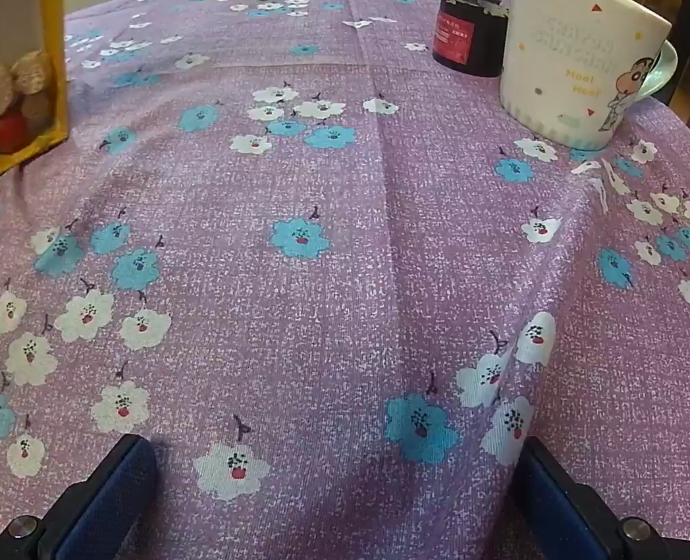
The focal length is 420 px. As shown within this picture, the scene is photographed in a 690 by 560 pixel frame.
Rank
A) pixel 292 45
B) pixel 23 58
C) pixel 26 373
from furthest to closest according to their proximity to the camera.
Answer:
1. pixel 292 45
2. pixel 23 58
3. pixel 26 373

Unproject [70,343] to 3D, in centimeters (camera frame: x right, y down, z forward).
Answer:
(-9.9, 2.1, 12.5)

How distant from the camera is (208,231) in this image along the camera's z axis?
16.0 cm

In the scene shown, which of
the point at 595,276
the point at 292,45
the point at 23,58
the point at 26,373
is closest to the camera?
the point at 26,373

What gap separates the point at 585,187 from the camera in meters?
0.168

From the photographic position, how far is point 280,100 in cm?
22.9

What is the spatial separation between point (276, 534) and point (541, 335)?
89 mm

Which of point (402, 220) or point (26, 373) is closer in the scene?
point (26, 373)

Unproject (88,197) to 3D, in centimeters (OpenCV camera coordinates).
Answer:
(-12.2, -4.3, 17.0)

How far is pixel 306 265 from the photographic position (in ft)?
0.493

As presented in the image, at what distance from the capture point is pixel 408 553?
8.9 cm

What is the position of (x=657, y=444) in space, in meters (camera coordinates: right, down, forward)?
(0.112, 0.054, 0.107)

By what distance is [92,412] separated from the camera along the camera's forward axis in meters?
0.110

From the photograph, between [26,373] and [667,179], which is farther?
[667,179]

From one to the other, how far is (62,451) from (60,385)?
24 mm

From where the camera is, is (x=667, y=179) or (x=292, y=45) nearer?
(x=667, y=179)

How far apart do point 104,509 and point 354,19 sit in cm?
41.5

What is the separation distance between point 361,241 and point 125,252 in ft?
0.312

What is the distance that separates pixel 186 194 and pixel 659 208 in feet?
0.843

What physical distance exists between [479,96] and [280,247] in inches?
7.24

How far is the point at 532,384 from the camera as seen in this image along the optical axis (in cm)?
9.4

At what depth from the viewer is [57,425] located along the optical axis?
106mm

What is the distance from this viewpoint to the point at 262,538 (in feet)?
0.297
